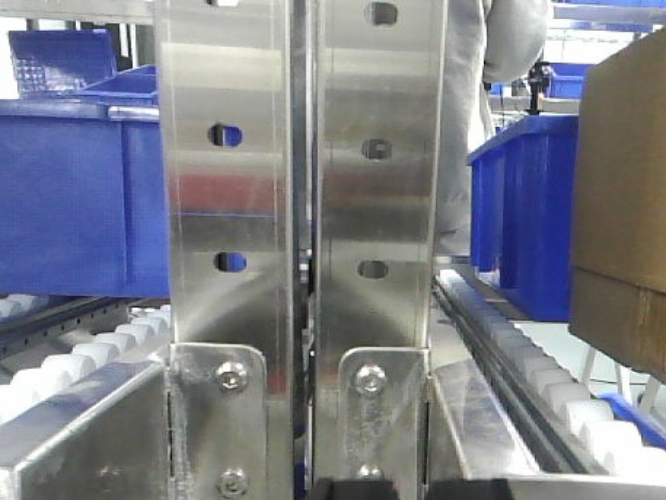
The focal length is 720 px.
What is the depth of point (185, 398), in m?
0.29
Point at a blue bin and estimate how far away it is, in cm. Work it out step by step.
Pixel: (522, 171)
Endpoints: (516, 305), (525, 118)
Span in the image = √((525 − 516)² + (305 − 118)²) = 187 px
Actual span ≈ 17.5 cm
Distance from the camera = focal length × actual span ÷ span in the image = 720 × 17.5 ÷ 187 = 67.4 cm
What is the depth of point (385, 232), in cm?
29.0
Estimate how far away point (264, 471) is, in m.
0.31
